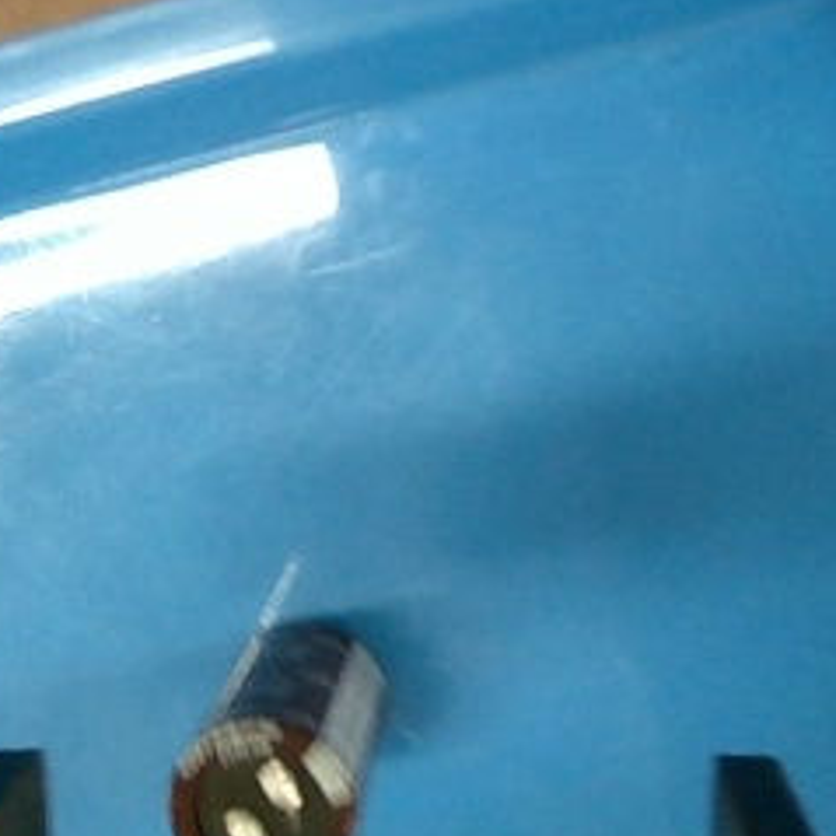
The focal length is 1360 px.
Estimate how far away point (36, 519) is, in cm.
25.3
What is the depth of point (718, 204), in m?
0.238
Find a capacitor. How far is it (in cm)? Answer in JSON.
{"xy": [278, 750], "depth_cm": 20.7}
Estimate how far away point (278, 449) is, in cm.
24.9
